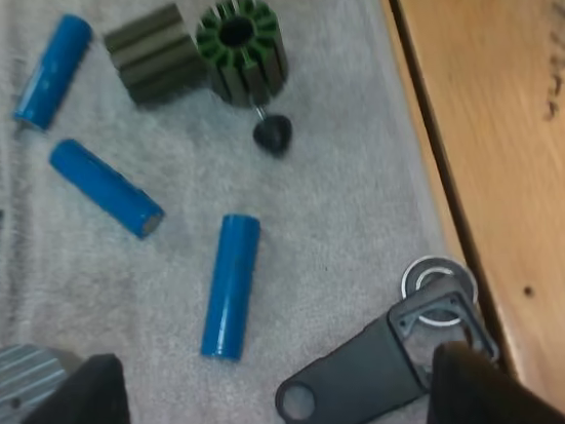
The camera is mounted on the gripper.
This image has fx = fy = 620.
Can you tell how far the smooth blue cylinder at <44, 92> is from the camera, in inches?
13 inches

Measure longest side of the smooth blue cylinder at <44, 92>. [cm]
7 centimeters

